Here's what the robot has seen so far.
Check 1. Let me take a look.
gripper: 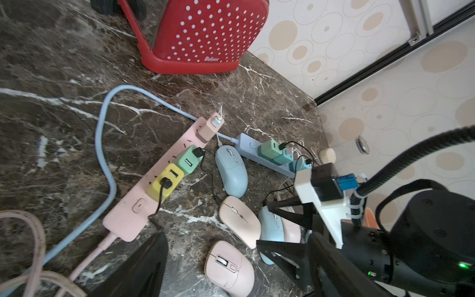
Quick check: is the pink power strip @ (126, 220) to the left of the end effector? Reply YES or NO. YES
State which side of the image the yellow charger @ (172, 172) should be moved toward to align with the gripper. right
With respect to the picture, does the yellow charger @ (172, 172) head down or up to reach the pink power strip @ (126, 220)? down
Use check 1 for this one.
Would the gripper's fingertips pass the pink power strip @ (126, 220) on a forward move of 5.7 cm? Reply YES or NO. NO
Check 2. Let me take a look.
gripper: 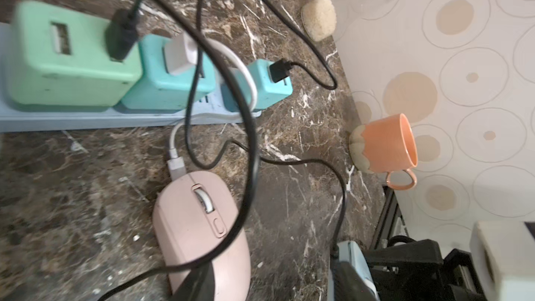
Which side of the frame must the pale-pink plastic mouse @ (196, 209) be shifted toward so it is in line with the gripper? right
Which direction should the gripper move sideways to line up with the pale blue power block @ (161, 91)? left
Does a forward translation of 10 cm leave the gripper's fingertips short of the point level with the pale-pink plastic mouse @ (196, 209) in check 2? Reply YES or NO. NO
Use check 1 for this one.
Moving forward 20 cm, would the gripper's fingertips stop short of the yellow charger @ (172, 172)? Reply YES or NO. NO
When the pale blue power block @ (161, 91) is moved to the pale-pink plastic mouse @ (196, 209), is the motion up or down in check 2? down
